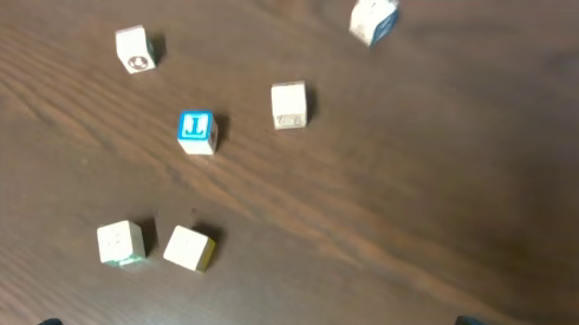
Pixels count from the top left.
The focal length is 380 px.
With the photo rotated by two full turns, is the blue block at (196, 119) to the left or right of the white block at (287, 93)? Left.
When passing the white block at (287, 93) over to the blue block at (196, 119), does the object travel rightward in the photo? No.
